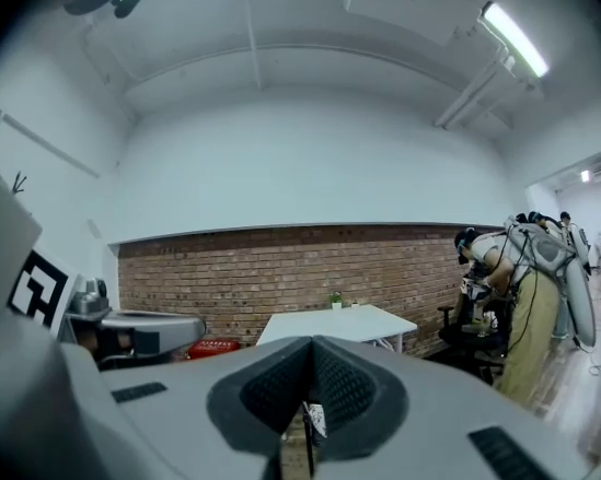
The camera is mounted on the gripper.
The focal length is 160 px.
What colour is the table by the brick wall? White
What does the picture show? A wide-angle view from a gripper of a room with a white table by a brick wall and people wearing equipment on the right.
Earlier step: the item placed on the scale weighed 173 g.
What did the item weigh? 173 g
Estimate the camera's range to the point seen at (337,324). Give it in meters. Approximately 0.88 meters.
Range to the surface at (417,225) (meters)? The surface at (417,225) sits about 1.40 meters away.
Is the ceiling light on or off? On
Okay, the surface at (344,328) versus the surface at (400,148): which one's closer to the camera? I'd say the surface at (344,328).
